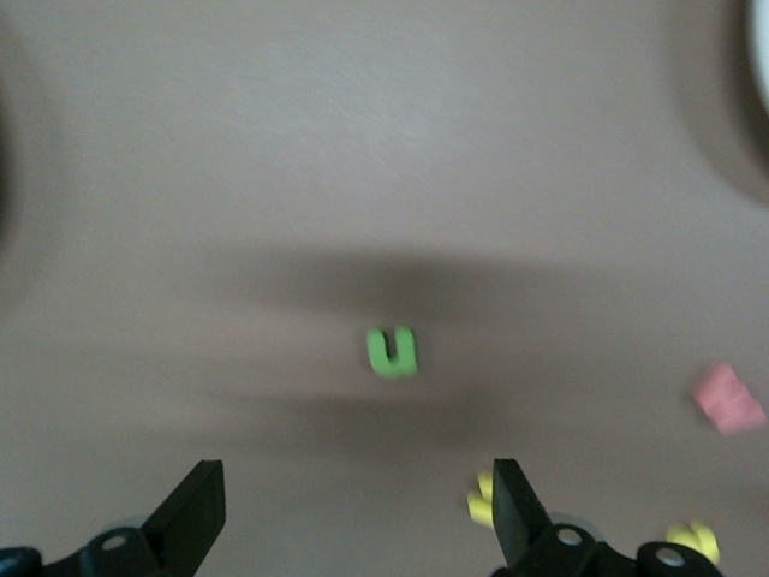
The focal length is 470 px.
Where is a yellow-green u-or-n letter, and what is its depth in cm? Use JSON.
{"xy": [391, 363], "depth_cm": 24.6}
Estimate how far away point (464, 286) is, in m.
0.238
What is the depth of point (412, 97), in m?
0.218
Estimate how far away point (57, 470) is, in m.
0.265
